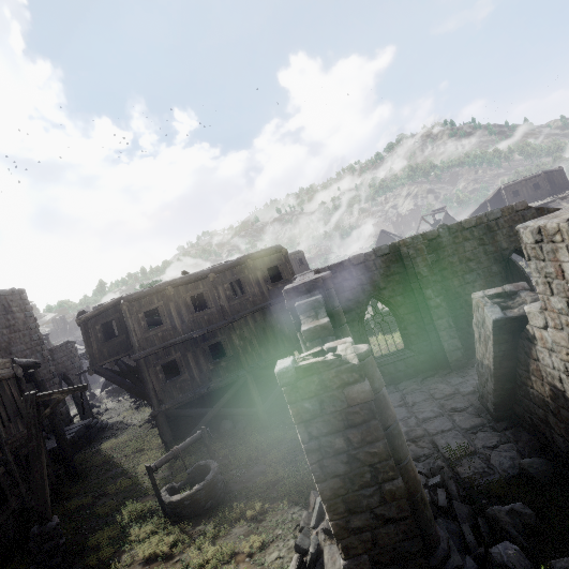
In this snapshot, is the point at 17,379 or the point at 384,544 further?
the point at 17,379

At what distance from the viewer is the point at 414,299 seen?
15.4 m

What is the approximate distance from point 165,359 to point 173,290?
3.43 metres

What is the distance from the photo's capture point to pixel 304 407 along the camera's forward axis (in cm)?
557

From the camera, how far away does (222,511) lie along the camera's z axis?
11.3 metres

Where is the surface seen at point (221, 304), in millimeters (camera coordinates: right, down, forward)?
(-3370, 1075, 18755)

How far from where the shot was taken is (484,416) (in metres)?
11.0

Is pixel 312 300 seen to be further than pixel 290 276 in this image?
No

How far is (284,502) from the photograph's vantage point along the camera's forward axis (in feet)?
34.8

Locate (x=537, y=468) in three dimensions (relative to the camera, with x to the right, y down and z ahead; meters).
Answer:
(5.96, 4.33, 8.06)

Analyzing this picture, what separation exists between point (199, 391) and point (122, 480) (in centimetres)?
462

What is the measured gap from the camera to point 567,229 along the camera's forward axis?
5044mm

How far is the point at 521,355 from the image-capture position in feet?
27.7

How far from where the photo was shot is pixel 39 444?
10167 millimetres

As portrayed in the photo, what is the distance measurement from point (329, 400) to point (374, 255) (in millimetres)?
10872

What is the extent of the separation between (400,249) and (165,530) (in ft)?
42.7

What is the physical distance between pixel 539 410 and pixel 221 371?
13944mm

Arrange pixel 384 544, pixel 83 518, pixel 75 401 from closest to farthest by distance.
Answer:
pixel 384 544
pixel 83 518
pixel 75 401

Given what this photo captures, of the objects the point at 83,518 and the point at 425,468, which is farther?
the point at 83,518

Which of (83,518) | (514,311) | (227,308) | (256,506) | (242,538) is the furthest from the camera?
(227,308)

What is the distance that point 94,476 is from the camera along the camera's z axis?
16.7m

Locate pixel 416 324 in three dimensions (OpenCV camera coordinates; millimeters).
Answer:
(6027, 1794, 15483)

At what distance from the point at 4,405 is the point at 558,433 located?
58.1 feet
